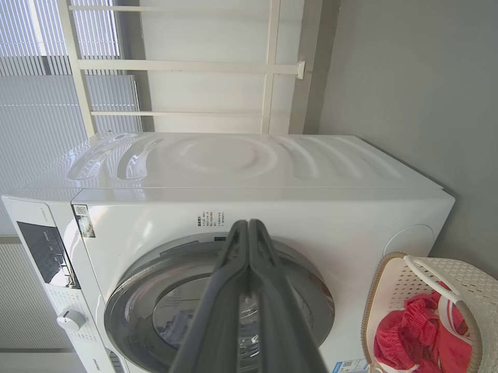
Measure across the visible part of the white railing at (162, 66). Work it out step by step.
Real span ≈ 92.3 cm
Endpoints: (71, 68), (304, 64)
Apparent span = √((304 - 71)² + (68 - 64)²) = 233 px
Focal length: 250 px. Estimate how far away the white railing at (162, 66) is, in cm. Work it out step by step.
Depth = focal length × real span / apparent span = 250 × 92.3 / 233 = 99.0 cm
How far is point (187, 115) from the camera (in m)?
1.147
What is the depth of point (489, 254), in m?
0.402
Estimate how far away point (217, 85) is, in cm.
111.7
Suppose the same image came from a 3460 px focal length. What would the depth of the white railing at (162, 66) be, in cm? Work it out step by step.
Depth = focal length × real span / apparent span = 3460 × 92.3 / 233 = 1370.6 cm
